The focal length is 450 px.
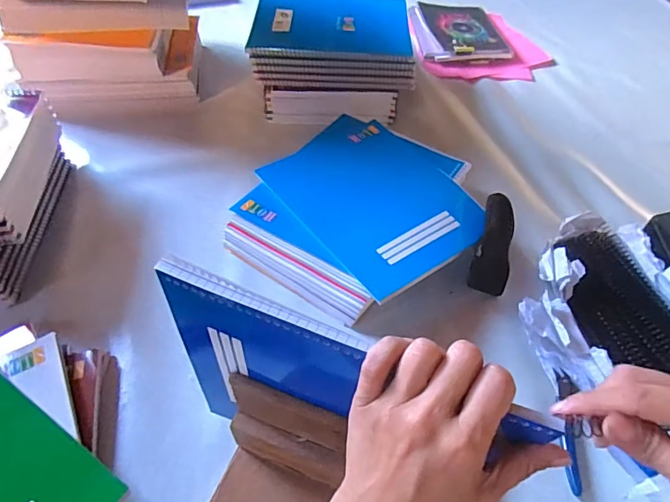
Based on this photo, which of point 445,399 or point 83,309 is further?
point 83,309

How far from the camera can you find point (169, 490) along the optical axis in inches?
15.95

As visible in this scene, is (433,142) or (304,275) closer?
(304,275)

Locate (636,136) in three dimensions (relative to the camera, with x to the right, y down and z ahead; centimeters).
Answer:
(51.5, -19.6, 73.4)

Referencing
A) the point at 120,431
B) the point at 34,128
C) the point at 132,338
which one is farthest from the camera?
the point at 34,128

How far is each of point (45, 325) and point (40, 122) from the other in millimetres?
249

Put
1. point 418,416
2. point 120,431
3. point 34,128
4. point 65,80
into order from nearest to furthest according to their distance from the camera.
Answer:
point 418,416, point 120,431, point 34,128, point 65,80

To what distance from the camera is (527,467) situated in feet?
0.77

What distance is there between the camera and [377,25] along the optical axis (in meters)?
0.71

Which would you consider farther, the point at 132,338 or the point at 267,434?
the point at 132,338

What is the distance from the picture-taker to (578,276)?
476mm

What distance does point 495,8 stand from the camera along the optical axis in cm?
101.1

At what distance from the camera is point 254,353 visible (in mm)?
315

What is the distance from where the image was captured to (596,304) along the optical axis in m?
0.49

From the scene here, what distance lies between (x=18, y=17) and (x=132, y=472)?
631mm

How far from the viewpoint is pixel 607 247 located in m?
0.53

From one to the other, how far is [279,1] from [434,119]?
0.32m

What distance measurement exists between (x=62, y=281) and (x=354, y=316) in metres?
0.34

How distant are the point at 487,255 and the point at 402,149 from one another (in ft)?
0.63

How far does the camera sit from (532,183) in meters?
0.65

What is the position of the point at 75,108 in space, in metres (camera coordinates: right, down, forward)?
(-0.390, -0.215, 0.721)

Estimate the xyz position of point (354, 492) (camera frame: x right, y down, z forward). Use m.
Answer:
(0.011, 0.129, 0.234)

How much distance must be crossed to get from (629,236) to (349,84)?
45.5cm
